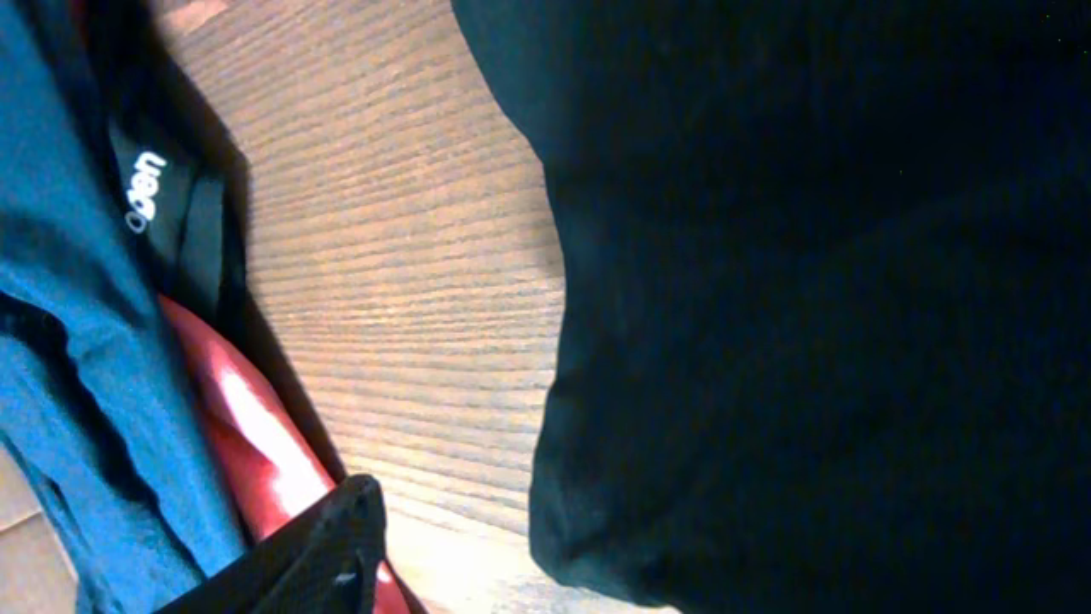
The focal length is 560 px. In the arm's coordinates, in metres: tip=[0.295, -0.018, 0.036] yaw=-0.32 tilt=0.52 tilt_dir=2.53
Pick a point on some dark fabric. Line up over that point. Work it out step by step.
Dark fabric: at (812, 454)
Going straight down, the gripper lands at: (627, 409)
Error right in the picture ≈ 0.040 m
Error up in the picture ≈ -0.002 m
Picture right, in the arm's axes = (cos(yaw), sin(yaw)) = (cos(-0.32), sin(-0.32)) = (0.949, -0.315)
Picture up, in the arm's axes = (-sin(yaw), cos(yaw)) = (0.315, 0.949)
Move = error right * picture right + error up * picture up = 0.040 * (0.949, -0.315) + (-0.002) * (0.315, 0.949) = (0.037, -0.014) m
Goal = tip + move = (0.295, -0.018) + (0.037, -0.014) = (0.332, -0.032) m
Length of the move = sqrt(0.037^2 + (-0.014)^2) = 0.040 m
Lined up before moving (within 0.02 m)? 0.040 >= 0.02, so no
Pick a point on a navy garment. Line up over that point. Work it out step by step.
Navy garment: at (99, 435)
Going straight down, the gripper lands at: (627, 409)
Error right in the picture ≈ -0.181 m
Error up in the picture ≈ -0.042 m
Picture right, in the arm's axes = (cos(yaw), sin(yaw)) = (cos(-0.32), sin(-0.32)) = (0.949, -0.315)
Picture up, in the arm's axes = (-sin(yaw), cos(yaw)) = (0.315, 0.949)
Move = error right * picture right + error up * picture up = -0.181 * (0.949, -0.315) + (-0.042) * (0.315, 0.949) = (-0.185, 0.017) m
Goal = tip + move = (0.295, -0.018) + (-0.185, 0.017) = (0.110, -0.001) m
Length of the move = sqrt((-0.185)^2 + 0.017^2) = 0.186 m
Lined up before moving (within 0.02 m)? 0.186 >= 0.02, so no
